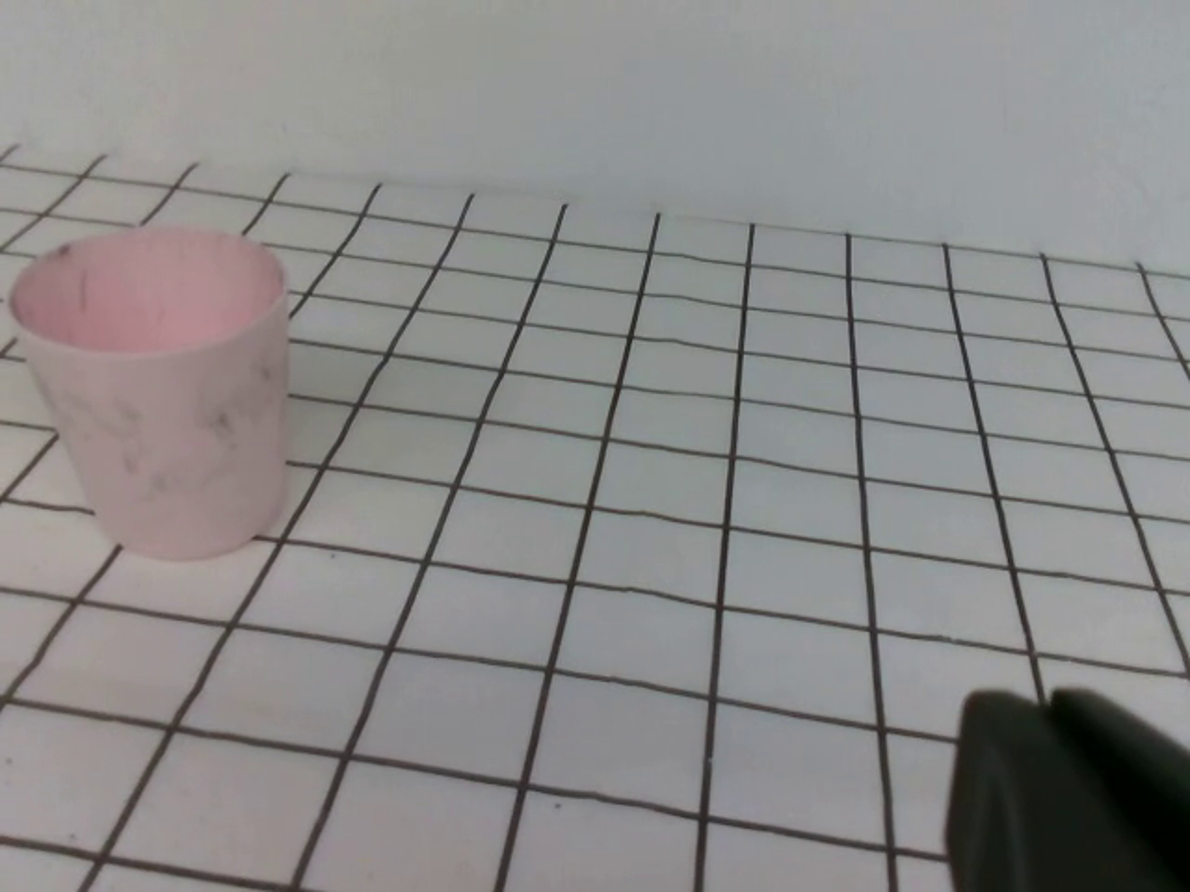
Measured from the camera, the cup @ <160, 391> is 0.304 m away.
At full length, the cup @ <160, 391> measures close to 0.101 m.
